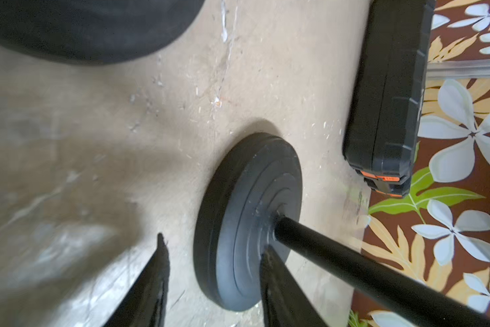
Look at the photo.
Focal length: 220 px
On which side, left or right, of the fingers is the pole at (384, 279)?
Measured against the claw, the pole at (384, 279) lies right.

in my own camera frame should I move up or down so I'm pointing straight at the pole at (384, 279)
Aiming the end effector at the pole at (384, 279) requires, in the camera image, a move down.

